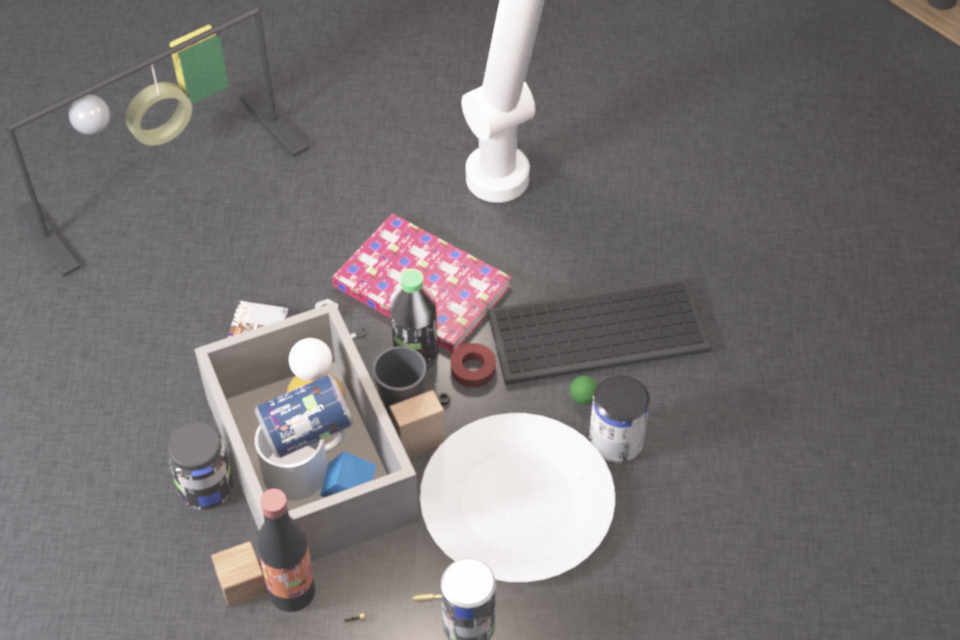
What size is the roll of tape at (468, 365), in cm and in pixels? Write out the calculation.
Real size ~ 6.4 cm
Edge pixels: (450, 365), (495, 365)
Apparent size = 495 - 450 = 45 px
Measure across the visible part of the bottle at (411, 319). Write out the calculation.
Real size ~ 6.2 cm
Edge pixels: (391, 320), (436, 318)
Apparent size = sqrt((436 - 391)**2 + (320 - 318)**2) = 45 px
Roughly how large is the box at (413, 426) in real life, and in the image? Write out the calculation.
Real size ~ 6.6 cm
Edge pixels: (397, 433), (443, 415)
Apparent size = sqrt((443 - 397)**2 + (433 - 415)**2) = 49 px
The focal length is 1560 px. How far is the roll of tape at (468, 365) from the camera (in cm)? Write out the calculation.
Depth = focal length * real size / apparent size = 1560 * 6.4 / 45 = 221.9 cm
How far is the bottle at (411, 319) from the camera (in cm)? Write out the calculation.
Depth = focal length * real size / apparent size = 1560 * 6.2 / 45 = 214.9 cm
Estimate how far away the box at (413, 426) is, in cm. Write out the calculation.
Depth = focal length * real size / apparent size = 1560 * 6.6 / 49 = 210.1 cm
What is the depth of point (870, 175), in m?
2.446
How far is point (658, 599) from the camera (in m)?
2.006
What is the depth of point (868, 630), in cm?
198.0
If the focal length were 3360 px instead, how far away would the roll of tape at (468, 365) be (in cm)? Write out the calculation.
Depth = focal length * real size / apparent size = 3360 * 6.4 / 45 = 477.9 cm
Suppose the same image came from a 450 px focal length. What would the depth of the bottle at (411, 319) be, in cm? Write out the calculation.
Depth = focal length * real size / apparent size = 450 * 6.2 / 45 = 62.0 cm
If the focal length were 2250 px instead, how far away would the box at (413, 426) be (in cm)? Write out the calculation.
Depth = focal length * real size / apparent size = 2250 * 6.6 / 49 = 303.1 cm
